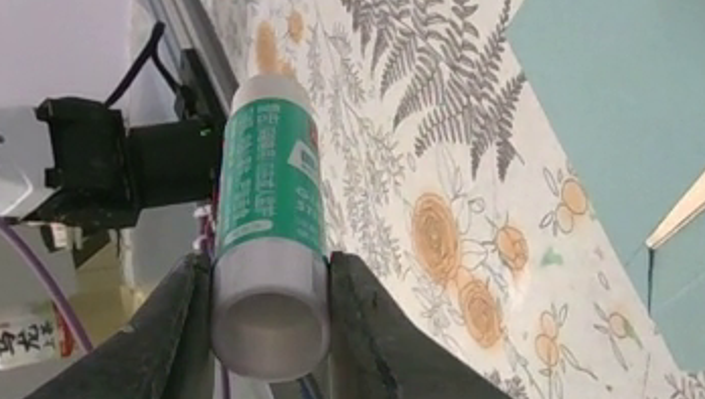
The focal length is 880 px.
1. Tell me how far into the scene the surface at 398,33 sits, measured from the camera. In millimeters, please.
Approx. 389 millimeters.
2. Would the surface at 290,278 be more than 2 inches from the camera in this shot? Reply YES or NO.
YES.
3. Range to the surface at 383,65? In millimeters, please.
Approx. 407 millimeters.
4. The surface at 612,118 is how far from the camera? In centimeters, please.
Approx. 27.3 centimeters.
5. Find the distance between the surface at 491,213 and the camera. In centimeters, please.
Approx. 34.3 centimeters.
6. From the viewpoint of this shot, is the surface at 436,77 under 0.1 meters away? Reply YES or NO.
NO.
